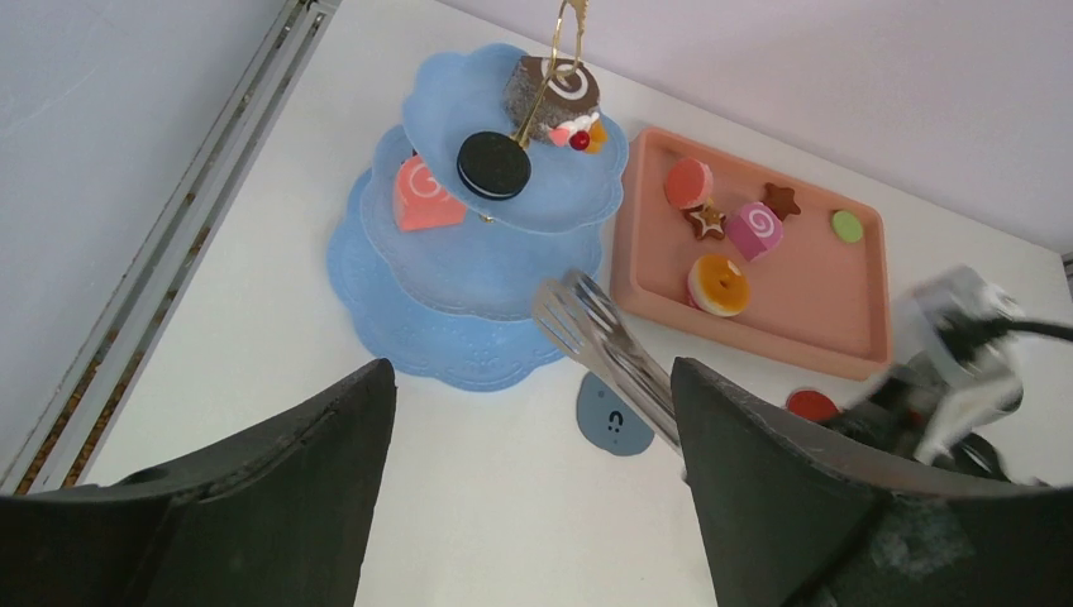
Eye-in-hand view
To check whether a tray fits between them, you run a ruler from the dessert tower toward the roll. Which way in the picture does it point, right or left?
Right

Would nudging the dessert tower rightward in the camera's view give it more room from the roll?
No

